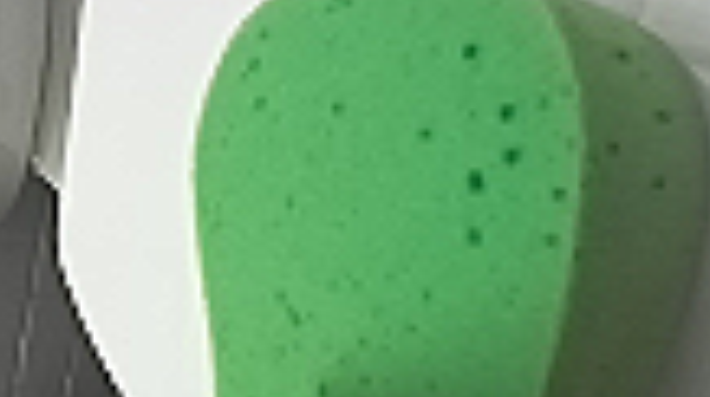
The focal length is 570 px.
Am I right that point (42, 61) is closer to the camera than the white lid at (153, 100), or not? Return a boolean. false
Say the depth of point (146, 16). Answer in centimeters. Point (146, 16) appears at a camera distance of 26.5 centimeters.
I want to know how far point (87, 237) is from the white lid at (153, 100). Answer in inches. The vector from point (87, 237) to the white lid at (153, 100) has a length of 4.0 inches.
